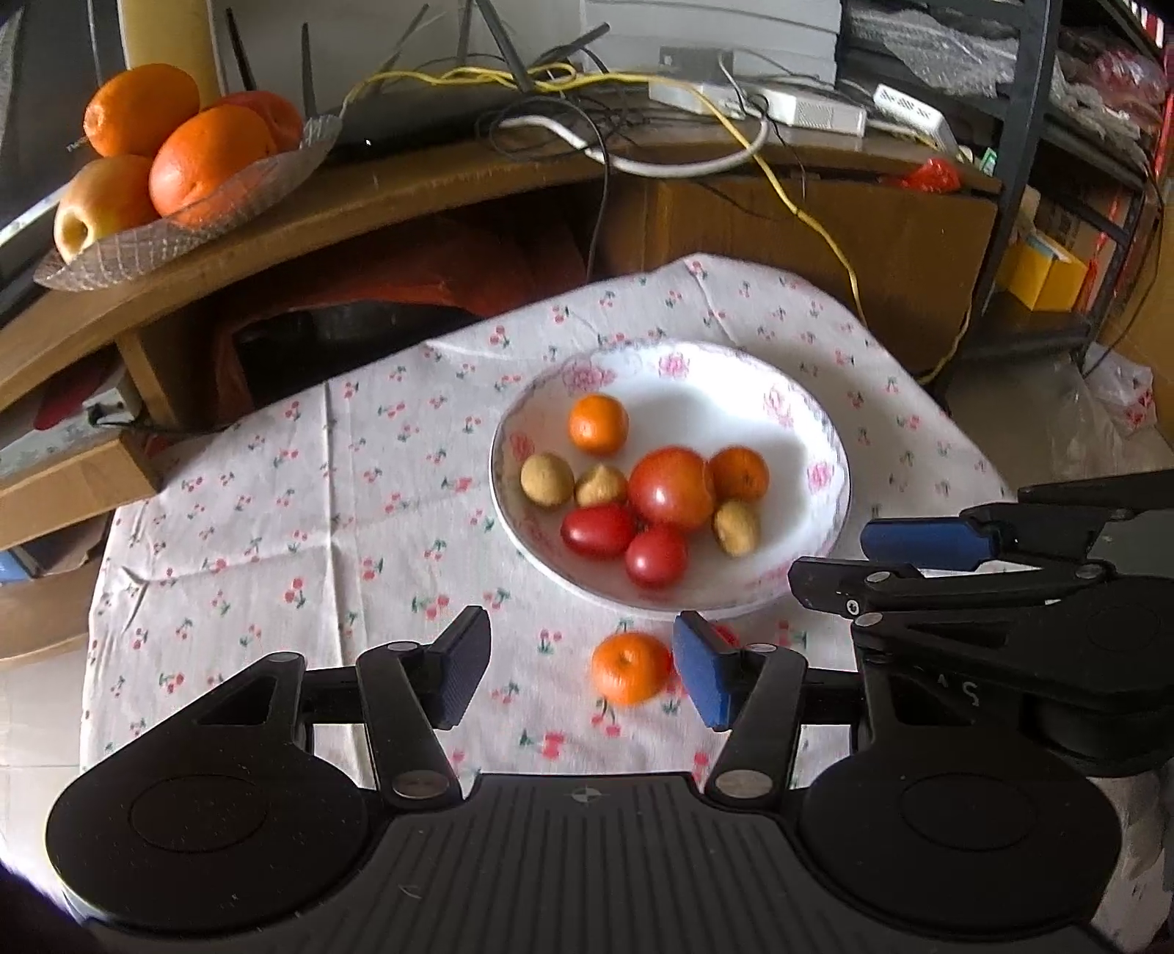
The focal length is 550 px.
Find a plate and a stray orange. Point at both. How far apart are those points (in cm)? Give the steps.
Plate: at (822, 514), depth ≈ 25.0 cm
Stray orange: at (629, 666), depth ≈ 21.0 cm
Offset in the image plane ≈ 11.4 cm
Depth offset = 25.0 - 21.0 = 4.0 cm
Total distance = √(offset in the image plane² + depth offset²) = √(11.4² + 4.0²) = 12.1 cm
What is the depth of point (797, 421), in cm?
28.9
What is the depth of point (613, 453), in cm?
30.2
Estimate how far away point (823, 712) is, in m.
0.086
